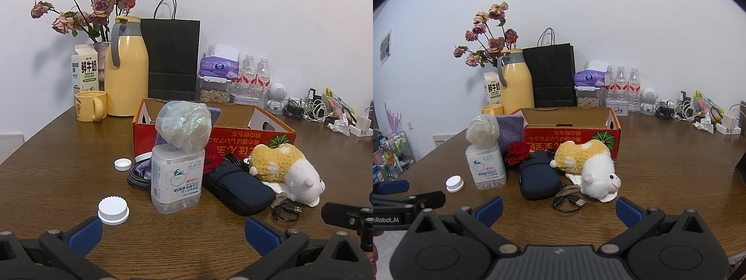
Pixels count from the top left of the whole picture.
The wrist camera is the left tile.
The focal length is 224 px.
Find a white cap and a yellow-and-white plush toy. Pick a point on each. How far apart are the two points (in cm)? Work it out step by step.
White cap: pixel (112, 206), depth ~ 26.8 cm
Yellow-and-white plush toy: pixel (287, 168), depth ~ 32.9 cm
Gap across the image ~ 26.1 cm
Depth gap = 32.9 - 26.8 = 6.1 cm
Distance = sqrt(gap across the image**2 + depth gap**2) = sqrt(26.1**2 + 6.1**2) = 26.8 cm
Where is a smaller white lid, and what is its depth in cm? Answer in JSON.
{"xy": [123, 164], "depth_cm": 38.5}
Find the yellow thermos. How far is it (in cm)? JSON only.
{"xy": [126, 73], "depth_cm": 60.0}
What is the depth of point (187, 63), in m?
0.724
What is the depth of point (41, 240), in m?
0.080
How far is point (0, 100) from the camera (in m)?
0.836
